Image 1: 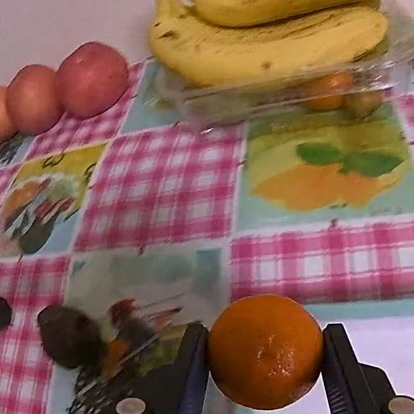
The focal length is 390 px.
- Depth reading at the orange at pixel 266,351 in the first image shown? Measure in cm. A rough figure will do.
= 10
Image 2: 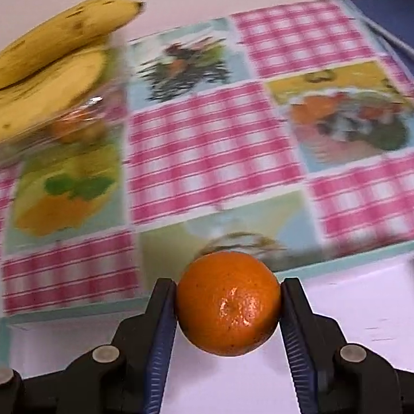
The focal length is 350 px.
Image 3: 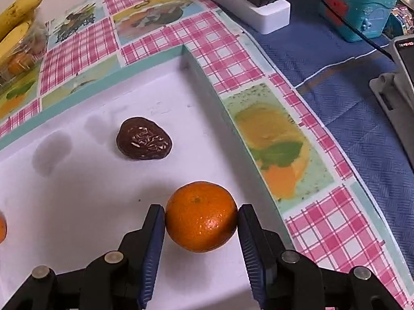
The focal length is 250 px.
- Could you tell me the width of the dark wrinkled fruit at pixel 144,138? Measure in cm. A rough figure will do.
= 4
